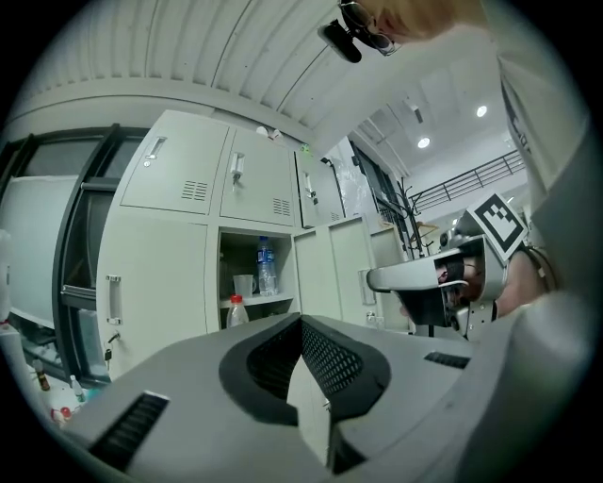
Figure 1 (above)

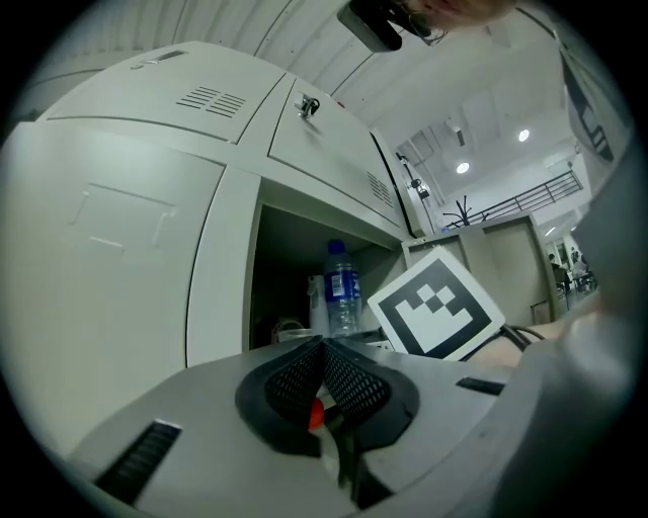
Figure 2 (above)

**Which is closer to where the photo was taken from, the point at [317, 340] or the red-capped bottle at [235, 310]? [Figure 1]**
The point at [317, 340].

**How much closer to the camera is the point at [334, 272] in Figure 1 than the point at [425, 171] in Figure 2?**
338.0 cm.

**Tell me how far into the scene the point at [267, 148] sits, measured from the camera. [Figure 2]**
12.7 cm.

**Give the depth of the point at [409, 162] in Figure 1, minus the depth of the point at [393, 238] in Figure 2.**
400.0 cm.

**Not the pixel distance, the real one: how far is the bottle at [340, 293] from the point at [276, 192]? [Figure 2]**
17.4 cm.

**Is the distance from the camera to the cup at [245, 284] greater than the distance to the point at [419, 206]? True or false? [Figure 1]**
False.

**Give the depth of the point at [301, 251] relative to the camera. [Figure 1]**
48.3 cm.

